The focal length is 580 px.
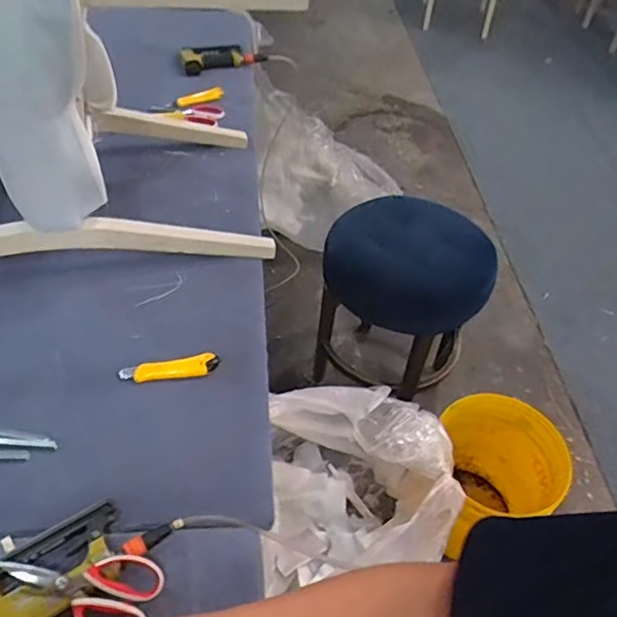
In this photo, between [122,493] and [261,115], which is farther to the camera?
[261,115]

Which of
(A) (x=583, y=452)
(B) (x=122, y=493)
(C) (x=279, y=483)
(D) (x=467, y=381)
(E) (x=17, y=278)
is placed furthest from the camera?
(D) (x=467, y=381)

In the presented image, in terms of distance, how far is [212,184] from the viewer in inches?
54.52

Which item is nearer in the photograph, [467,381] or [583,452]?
[583,452]

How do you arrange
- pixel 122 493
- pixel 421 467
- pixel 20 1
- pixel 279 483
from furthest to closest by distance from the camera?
pixel 279 483, pixel 421 467, pixel 122 493, pixel 20 1

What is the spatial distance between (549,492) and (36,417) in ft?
3.785

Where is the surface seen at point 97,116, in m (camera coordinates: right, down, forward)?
(-0.479, -0.436, 1.328)

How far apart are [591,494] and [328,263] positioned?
38.48 inches

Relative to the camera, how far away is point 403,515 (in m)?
1.428

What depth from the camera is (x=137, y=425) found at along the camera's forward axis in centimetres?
91.1

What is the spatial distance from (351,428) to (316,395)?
173 millimetres

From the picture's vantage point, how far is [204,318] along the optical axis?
102.7 centimetres

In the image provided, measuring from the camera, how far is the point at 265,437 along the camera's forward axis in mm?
929

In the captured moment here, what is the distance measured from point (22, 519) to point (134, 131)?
0.887 meters

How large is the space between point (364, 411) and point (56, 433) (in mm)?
645

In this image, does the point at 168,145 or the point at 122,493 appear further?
the point at 168,145

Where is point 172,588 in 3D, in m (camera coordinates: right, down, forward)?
(-0.178, 0.368, 0.768)

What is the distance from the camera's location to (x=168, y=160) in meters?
1.388

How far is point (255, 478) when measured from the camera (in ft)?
2.872

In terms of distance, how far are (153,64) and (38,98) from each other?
90.6cm

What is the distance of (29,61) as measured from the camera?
0.822 m

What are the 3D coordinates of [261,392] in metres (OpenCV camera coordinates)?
(-0.079, 0.142, 0.990)

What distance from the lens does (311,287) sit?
2191 millimetres
